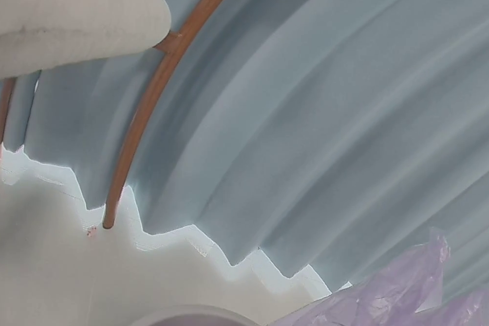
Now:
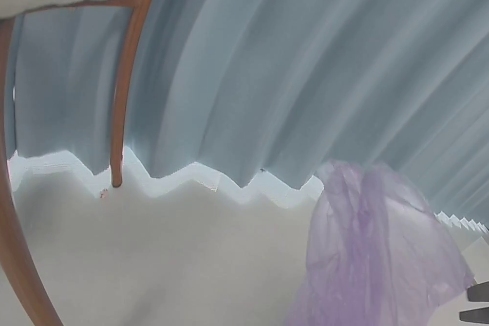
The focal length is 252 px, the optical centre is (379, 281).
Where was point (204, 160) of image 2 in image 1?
[202, 225]
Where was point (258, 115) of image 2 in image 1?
[266, 200]
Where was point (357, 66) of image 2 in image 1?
[375, 173]
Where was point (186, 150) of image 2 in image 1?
[186, 213]
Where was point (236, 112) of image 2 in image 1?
[245, 189]
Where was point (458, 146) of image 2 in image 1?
[455, 258]
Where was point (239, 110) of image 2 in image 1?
[249, 189]
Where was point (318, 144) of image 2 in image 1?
[319, 239]
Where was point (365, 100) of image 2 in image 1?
[374, 203]
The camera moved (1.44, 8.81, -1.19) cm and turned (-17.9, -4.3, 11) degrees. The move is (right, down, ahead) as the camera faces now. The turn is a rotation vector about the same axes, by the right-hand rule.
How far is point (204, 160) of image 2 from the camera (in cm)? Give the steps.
In image 1: (202, 225)
Lens distortion: too large to triangulate
Depth by eye: about 53.0 cm
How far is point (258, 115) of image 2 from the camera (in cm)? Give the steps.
In image 1: (266, 200)
Lens distortion: too large to triangulate
Depth by eye: about 46.5 cm
